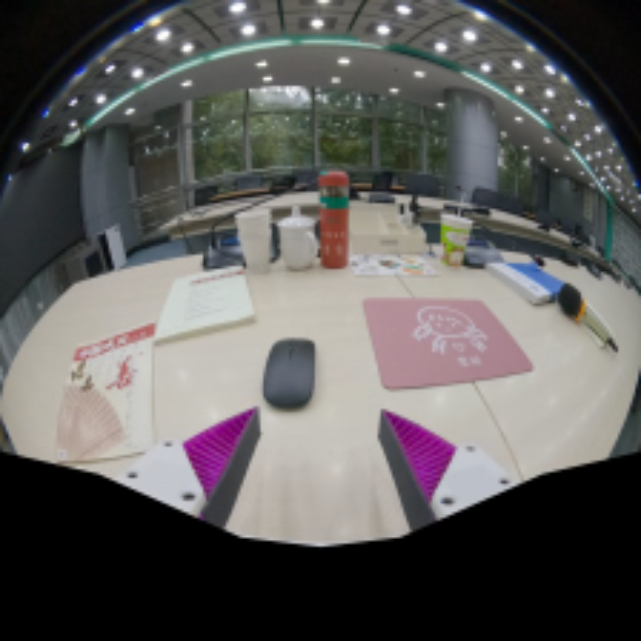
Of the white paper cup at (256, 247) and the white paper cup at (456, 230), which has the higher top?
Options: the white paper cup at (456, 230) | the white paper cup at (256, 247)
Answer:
the white paper cup at (456, 230)
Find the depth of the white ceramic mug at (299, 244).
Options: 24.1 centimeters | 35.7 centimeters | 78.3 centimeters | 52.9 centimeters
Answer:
52.9 centimeters
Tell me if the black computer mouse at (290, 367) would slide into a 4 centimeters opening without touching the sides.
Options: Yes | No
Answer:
No
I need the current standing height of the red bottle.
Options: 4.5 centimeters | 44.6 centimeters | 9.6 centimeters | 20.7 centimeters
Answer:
20.7 centimeters
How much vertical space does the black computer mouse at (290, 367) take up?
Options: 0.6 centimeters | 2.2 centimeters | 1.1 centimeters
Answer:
2.2 centimeters
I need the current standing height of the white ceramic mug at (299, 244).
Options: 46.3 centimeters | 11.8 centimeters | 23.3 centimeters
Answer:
11.8 centimeters
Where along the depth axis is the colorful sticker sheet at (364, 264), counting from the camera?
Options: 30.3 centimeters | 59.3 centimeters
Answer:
59.3 centimeters
